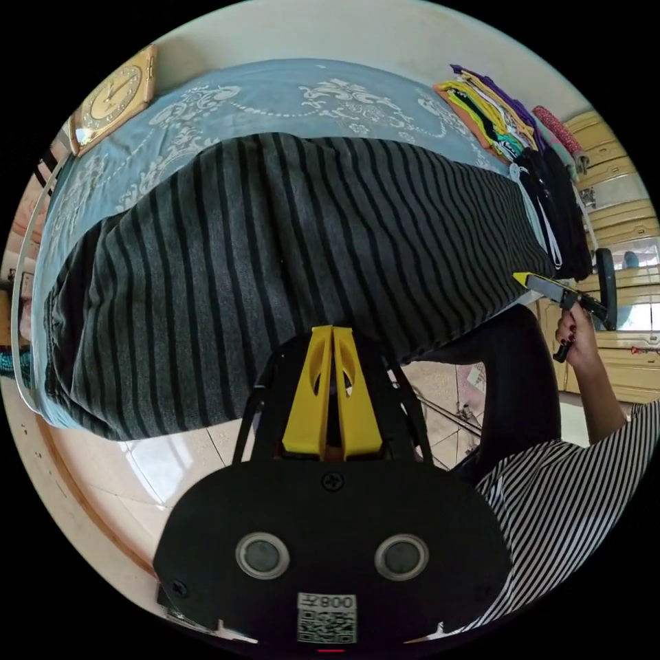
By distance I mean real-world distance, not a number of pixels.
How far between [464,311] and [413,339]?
0.096 metres

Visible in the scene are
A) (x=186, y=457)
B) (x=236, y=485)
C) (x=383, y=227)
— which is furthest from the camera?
(x=186, y=457)

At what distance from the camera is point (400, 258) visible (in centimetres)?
20.3

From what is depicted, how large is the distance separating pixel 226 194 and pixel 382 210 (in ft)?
0.578

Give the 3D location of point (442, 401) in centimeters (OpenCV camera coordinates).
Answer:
(63.9, 38.3, 99.7)

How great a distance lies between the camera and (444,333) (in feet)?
0.696

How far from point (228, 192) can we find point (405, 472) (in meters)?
0.263

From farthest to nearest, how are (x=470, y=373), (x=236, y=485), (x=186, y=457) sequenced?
(x=470, y=373) > (x=186, y=457) > (x=236, y=485)

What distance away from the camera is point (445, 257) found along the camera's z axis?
22.1 centimetres

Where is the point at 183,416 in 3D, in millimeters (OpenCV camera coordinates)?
(-151, 81, 148)

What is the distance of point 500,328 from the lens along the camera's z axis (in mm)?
346

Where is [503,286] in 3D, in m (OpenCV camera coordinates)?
(0.286, -0.084, 0.244)

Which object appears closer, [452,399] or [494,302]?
[494,302]

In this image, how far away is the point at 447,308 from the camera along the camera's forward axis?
0.217 meters

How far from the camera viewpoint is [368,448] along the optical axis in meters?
0.062

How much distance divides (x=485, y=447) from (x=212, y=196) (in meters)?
0.636

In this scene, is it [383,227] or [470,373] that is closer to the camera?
[383,227]

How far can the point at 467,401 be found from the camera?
101.0 cm

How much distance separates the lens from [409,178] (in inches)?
7.95

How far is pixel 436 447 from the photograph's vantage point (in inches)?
39.95

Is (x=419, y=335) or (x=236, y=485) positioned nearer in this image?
(x=236, y=485)

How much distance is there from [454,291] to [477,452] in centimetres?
39.5

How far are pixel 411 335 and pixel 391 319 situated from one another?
3.0 cm
